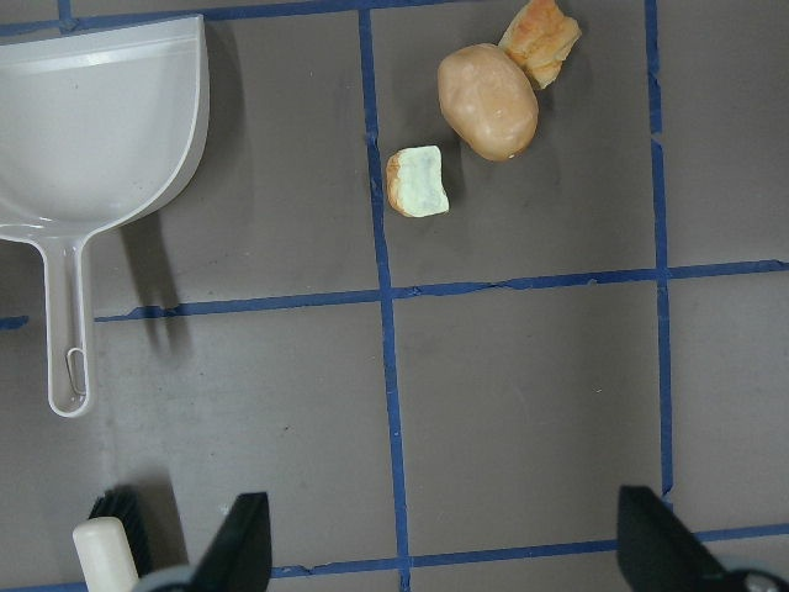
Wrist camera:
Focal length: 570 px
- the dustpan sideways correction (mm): left by 250
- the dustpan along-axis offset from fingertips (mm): 325
